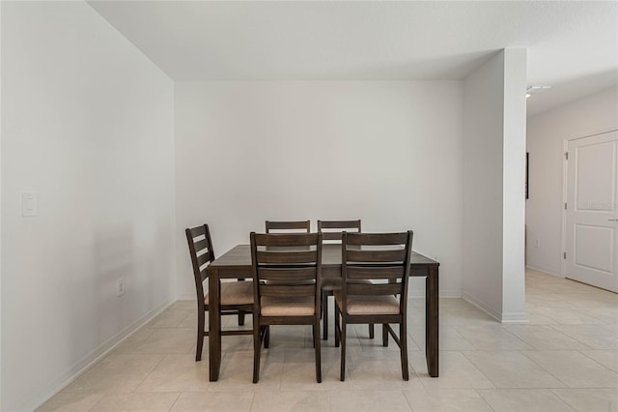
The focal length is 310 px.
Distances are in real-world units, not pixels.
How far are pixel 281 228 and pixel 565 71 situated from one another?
11.2 feet

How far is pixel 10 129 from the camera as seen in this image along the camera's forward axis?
5.04ft

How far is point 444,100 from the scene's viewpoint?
11.6ft

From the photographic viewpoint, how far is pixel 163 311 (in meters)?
3.12

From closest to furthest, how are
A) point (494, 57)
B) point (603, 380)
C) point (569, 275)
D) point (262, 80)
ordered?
point (603, 380) → point (494, 57) → point (262, 80) → point (569, 275)

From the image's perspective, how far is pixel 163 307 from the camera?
3191mm

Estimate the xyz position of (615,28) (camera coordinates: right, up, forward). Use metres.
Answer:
(2.45, 1.42, 2.45)

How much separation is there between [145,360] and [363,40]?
2.99 metres

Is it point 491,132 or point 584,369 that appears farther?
point 491,132

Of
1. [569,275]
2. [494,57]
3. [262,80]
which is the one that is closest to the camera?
[494,57]

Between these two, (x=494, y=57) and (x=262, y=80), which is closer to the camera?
(x=494, y=57)

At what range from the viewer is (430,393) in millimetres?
1763

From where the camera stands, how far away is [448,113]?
353 centimetres

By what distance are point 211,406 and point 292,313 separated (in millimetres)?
636

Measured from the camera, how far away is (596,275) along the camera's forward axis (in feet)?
12.8

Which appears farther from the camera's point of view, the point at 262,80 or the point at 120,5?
the point at 262,80

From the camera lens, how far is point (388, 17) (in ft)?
7.51

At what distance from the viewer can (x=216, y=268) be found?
6.21 feet

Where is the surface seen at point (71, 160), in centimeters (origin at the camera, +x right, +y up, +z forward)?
(-151, 29, 195)

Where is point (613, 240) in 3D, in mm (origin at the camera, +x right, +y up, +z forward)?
(3686, -415, 3711)

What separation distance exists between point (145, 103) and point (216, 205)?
125 centimetres

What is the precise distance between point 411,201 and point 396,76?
1406 millimetres

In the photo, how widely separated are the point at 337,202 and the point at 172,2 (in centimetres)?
234
